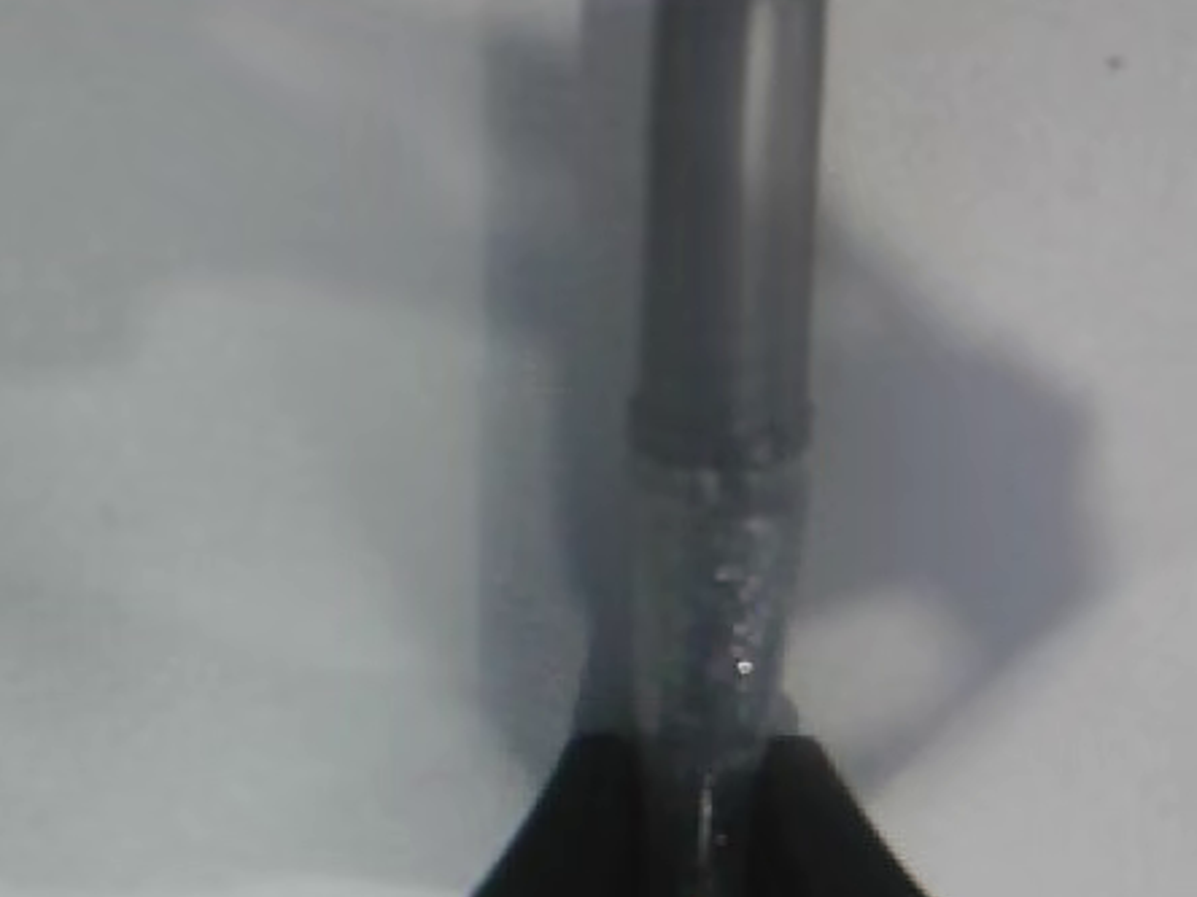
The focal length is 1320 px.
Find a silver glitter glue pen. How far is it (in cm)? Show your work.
Position in the image: (718, 405)
Edge pixels: (633, 575), (792, 581)
Span in the image = √((792 - 633)² + (581 - 575)²) = 159 px
Physical span ≈ 1.3 cm
Distance = focal length · physical span / span in the image = 1320 · 1.3 / 159 = 10.8 cm
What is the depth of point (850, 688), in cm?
11.9
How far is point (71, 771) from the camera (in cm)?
11.5
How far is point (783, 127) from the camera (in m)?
0.097
